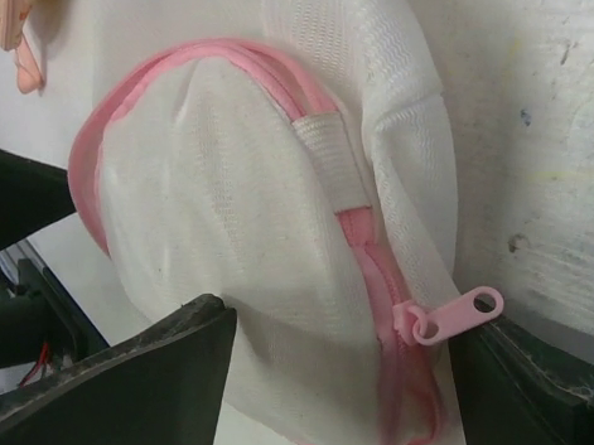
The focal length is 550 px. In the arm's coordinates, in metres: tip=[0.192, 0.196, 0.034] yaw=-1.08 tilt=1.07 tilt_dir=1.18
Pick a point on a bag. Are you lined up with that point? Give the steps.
Bag: at (261, 179)
Spot straight below the gripper: (337, 308)
Offset right in the image ≈ -0.007 m
Offset up in the image ≈ 0.036 m
Image right, in the arm's axes = (cos(yaw), sin(yaw)) = (cos(-1.08), sin(-1.08)) = (0.471, -0.882)
Image up, in the arm's axes = (-sin(yaw), cos(yaw)) = (0.882, 0.471)
Move = offset right × image right + offset up × image up = -0.007 × (0.471, -0.882) + 0.036 × (0.882, 0.471) = (0.028, 0.023) m
Goal = tip + move = (0.192, 0.196) + (0.028, 0.023) = (0.220, 0.219) m
Distance to move = √(0.028² + 0.023²) = 0.036 m
Lined up (within 0.02 m)? 0.036 ≥ 0.02, so no
